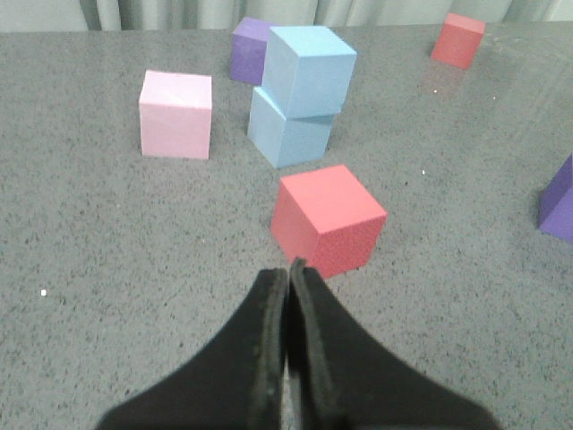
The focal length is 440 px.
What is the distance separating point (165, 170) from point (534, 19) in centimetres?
95.8

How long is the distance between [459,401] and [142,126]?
0.38m

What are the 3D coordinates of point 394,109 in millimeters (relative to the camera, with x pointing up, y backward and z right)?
(110, -568, 138)

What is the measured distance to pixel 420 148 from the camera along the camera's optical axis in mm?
510

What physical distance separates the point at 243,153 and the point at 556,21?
36.67 inches

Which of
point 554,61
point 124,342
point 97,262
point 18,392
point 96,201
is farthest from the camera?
point 554,61

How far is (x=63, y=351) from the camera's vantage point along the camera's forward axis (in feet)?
0.89

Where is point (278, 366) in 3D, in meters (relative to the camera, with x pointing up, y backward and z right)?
(-0.031, -0.080, -0.002)

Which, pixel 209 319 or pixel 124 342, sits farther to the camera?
pixel 209 319

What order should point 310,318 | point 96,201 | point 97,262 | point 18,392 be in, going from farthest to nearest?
point 96,201 → point 97,262 → point 18,392 → point 310,318

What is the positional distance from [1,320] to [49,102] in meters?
0.26

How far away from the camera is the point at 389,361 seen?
7.4 centimetres

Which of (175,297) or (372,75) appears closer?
(175,297)

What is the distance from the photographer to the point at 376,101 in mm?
577

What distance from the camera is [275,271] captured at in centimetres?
11.4

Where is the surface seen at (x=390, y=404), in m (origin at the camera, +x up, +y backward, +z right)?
(-0.029, -0.061, 0.014)

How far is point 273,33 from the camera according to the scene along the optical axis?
1.276 ft

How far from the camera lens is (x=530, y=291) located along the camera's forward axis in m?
0.37

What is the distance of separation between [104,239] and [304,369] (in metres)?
0.29

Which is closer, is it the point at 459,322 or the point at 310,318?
the point at 310,318

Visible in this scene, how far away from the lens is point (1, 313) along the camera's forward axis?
0.28m

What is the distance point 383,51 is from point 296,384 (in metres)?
0.69

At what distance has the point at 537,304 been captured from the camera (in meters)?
0.36
